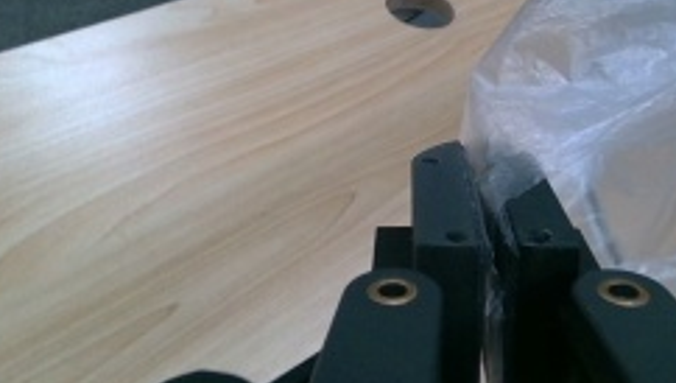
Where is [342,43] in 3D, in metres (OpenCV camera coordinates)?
(0.004, -0.094, 0.384)

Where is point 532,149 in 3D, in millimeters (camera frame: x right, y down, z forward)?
(36, -8, 107)

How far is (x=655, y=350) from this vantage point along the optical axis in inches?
2.36

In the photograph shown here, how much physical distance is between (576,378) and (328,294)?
0.201 metres

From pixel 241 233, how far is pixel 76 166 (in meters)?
0.086

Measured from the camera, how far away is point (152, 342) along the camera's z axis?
251 mm

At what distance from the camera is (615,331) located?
0.064 metres

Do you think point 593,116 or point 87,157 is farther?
point 87,157

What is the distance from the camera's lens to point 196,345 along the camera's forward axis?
251mm

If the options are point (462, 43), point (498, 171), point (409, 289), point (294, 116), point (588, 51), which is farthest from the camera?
point (462, 43)

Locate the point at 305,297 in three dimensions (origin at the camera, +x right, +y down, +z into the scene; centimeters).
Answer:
(-1.3, 4.6, 26.9)

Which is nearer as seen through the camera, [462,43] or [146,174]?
[146,174]

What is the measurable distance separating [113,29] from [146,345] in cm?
20.4

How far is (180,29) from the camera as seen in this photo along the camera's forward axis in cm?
37.6

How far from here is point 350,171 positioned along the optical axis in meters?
0.317

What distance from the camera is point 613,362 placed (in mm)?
60

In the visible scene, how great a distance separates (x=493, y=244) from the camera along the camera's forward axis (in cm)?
8.8

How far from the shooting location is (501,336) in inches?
3.32

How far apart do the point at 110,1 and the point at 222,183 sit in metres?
1.281

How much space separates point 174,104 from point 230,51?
54 mm

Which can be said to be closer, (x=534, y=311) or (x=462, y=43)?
(x=534, y=311)

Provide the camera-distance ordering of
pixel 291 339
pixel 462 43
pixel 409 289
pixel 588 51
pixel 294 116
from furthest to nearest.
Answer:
1. pixel 462 43
2. pixel 294 116
3. pixel 291 339
4. pixel 588 51
5. pixel 409 289

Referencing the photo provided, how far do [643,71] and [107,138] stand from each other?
0.264m
